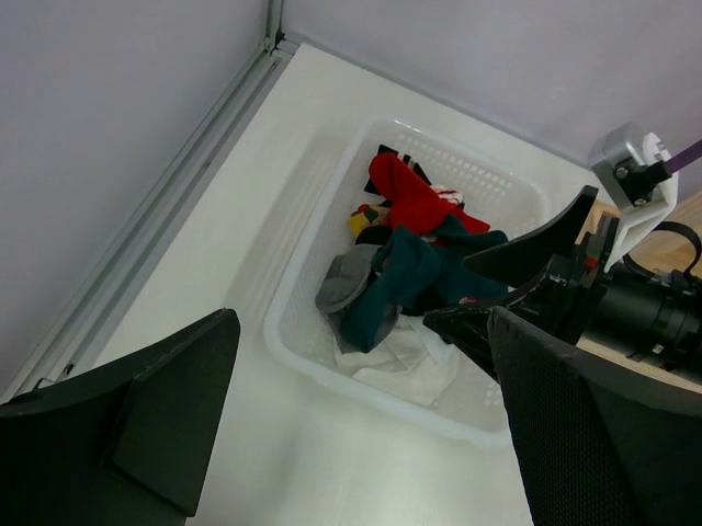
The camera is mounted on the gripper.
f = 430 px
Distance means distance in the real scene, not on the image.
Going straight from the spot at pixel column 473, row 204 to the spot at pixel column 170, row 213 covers 15.9in.
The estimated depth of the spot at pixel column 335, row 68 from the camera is 28.1in.
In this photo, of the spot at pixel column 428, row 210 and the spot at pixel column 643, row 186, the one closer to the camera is the spot at pixel column 643, row 186.
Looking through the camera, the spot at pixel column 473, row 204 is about 23.4in away.
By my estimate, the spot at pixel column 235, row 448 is 16.8in from the camera.
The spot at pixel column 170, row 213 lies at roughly 21.4in from the camera.
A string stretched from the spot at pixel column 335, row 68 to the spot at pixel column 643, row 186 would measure 23.5in.
